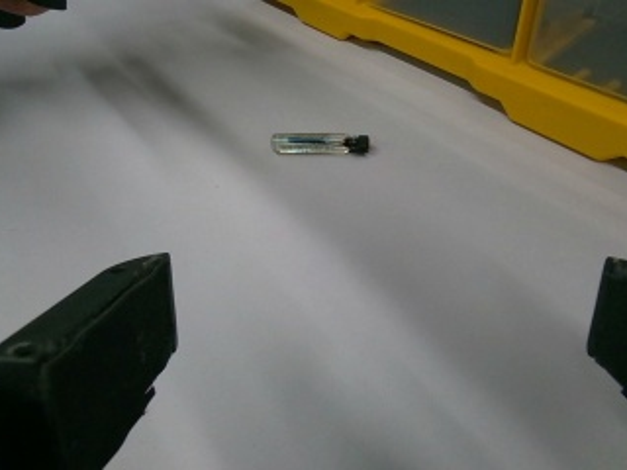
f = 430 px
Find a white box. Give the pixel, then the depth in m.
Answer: White box not found
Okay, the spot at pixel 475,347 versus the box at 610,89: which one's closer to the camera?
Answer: spot at pixel 475,347
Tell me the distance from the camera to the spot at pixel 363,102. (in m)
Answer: 0.25
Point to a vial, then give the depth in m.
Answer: 318,143, 0.22 meters
